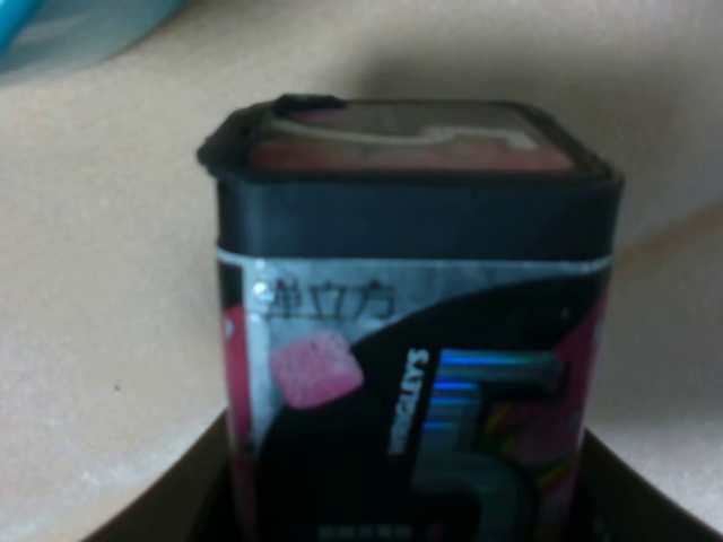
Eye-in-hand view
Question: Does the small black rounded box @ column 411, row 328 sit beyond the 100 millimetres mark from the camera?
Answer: no

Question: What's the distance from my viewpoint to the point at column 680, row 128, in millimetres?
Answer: 127 millimetres

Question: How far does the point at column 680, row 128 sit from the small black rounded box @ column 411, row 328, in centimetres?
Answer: 8.5 centimetres

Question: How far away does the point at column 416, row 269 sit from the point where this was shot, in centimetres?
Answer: 6.8 centimetres

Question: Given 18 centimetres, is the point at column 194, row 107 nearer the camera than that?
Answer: yes

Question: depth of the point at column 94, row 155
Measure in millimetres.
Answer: 135 millimetres

